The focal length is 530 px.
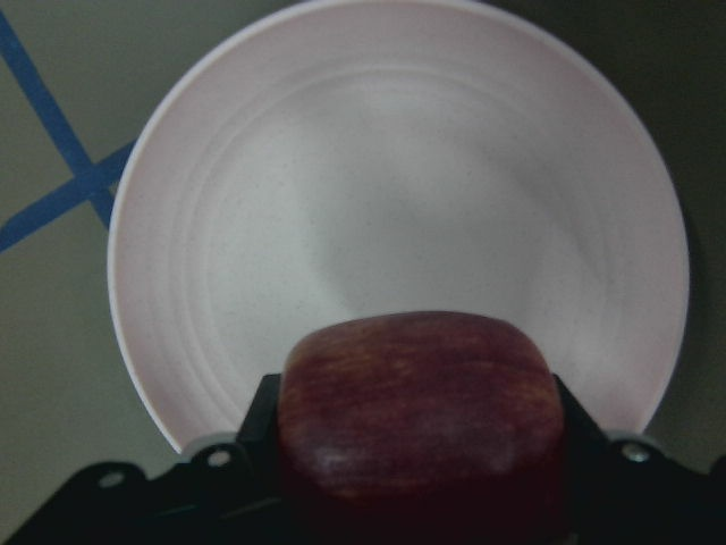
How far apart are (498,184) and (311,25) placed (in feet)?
0.273

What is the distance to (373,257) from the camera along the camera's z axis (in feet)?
0.664

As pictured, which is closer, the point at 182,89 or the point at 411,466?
the point at 411,466

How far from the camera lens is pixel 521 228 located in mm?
195

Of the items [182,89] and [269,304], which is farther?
[269,304]

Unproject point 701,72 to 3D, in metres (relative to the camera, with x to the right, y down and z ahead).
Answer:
(0.113, -0.068, 0.180)

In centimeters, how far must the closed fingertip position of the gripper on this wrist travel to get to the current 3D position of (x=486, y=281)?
6.3

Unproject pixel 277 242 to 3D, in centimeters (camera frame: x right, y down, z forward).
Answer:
(-3.7, -1.1, 20.4)

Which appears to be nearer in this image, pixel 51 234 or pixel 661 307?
pixel 661 307

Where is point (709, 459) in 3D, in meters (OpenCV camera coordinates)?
(0.135, 0.076, 0.212)

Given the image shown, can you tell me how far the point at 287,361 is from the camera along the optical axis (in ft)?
0.452

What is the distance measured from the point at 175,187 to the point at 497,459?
144mm

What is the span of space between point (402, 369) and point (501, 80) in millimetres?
105

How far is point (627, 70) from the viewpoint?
0.183 meters

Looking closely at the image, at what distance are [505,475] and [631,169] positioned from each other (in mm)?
111

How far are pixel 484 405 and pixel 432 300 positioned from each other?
90 mm

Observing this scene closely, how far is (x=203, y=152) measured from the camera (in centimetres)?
18.9

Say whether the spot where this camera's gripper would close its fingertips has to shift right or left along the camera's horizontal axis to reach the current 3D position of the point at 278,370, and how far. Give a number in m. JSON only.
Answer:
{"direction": "left", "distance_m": 0.050}

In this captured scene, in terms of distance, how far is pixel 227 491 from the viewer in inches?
3.91

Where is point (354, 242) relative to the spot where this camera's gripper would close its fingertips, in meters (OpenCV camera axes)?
(-0.018, -0.049, 0.043)

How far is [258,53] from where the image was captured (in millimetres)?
171

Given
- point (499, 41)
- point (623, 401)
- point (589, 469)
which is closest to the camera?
point (589, 469)

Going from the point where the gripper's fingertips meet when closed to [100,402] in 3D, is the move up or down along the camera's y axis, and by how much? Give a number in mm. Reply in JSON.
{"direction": "down", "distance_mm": 20}

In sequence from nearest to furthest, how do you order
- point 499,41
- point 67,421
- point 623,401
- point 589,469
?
point 589,469 → point 499,41 → point 623,401 → point 67,421

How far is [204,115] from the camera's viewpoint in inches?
7.11

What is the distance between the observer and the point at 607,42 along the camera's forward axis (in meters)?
0.181
